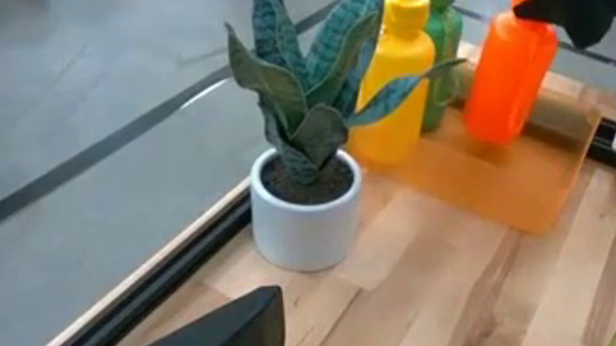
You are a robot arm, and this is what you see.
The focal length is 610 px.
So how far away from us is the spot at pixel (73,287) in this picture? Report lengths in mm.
1617 mm.
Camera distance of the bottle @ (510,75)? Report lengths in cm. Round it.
60 cm.
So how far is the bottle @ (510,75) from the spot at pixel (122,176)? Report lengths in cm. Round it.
156 cm.
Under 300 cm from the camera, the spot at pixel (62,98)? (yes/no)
Yes.
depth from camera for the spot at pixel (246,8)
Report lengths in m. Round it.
2.92 m.
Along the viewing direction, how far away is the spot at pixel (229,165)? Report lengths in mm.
2008 mm.
